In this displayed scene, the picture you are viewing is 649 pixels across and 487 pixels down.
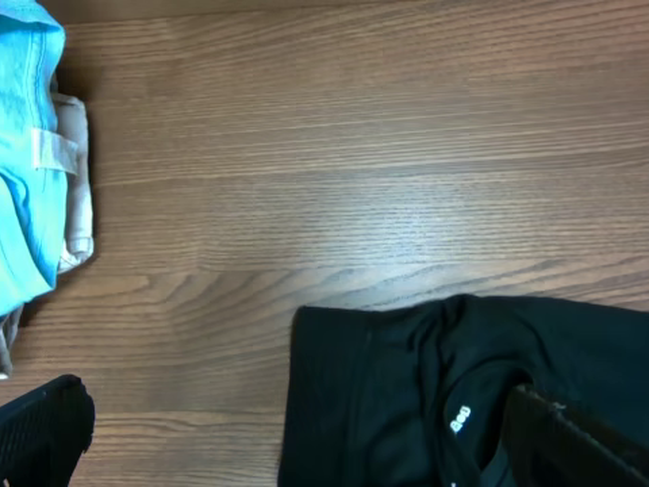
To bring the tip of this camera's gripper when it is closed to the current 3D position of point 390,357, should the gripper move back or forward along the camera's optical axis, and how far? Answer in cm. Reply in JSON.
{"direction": "forward", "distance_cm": 28.7}

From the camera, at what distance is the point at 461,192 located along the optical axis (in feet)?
1.342

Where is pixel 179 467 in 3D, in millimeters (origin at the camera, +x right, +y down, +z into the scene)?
(-129, 199, 380)

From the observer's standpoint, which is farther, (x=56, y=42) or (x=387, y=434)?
(x=387, y=434)

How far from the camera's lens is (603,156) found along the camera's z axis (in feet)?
1.358

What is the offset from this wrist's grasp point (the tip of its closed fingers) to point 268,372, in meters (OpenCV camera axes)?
(-0.044, 0.081, 0.295)

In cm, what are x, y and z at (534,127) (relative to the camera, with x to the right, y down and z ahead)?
(19.3, -10.7, 41.6)

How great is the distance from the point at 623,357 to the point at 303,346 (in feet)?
0.898

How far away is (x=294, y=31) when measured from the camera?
1.390ft

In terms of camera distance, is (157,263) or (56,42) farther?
(157,263)

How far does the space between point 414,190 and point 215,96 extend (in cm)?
20.8

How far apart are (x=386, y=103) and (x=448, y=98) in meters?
0.058

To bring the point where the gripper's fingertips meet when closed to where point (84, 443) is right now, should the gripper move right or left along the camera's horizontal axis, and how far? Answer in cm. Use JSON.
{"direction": "left", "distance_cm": 4.6}

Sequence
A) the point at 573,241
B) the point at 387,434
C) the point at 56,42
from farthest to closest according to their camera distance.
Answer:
the point at 573,241
the point at 387,434
the point at 56,42

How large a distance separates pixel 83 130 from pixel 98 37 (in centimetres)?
11.4

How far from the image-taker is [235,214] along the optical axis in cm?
40.5

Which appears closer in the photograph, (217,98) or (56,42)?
(56,42)

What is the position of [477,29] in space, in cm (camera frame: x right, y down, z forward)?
(14.5, -20.4, 42.5)

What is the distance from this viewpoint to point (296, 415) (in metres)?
0.382

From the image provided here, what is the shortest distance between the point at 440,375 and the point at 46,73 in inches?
15.32

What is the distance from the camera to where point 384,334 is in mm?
384

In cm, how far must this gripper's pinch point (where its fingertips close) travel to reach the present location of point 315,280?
30.4

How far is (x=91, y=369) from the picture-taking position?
38.8 centimetres

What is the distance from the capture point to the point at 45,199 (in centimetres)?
32.0

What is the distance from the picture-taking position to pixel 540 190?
410mm

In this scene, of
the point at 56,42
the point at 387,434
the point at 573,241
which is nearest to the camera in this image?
the point at 56,42

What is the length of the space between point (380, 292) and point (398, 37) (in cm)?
24.4
